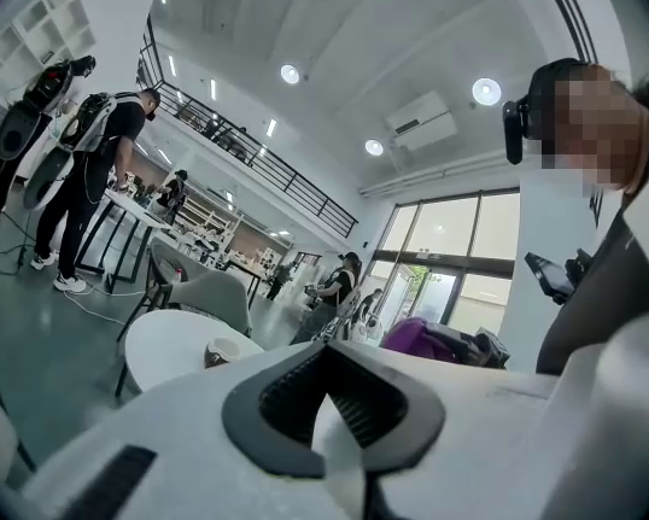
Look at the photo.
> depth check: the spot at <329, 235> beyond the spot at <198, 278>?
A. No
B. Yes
B
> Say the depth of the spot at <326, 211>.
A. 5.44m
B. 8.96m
A
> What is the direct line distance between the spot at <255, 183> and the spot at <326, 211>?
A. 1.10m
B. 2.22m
B
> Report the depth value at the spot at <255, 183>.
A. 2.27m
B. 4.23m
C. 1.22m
B
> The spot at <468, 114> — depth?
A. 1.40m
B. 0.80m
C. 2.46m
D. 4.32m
C
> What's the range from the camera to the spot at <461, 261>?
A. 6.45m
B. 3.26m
B
